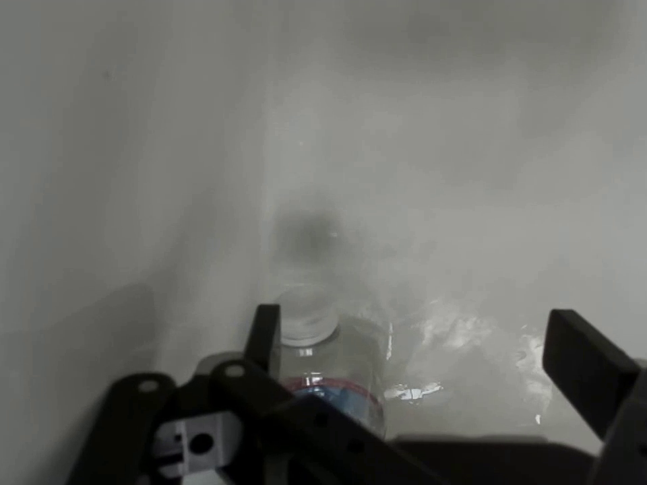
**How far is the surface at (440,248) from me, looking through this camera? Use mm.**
Around 217 millimeters

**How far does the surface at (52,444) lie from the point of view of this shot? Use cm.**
Around 10 centimeters

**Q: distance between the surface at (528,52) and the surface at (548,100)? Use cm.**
Around 2 centimeters

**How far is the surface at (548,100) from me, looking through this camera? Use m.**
Around 0.19 meters

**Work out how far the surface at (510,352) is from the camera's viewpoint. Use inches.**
Around 9 inches

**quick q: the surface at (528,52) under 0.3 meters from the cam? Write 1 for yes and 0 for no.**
1

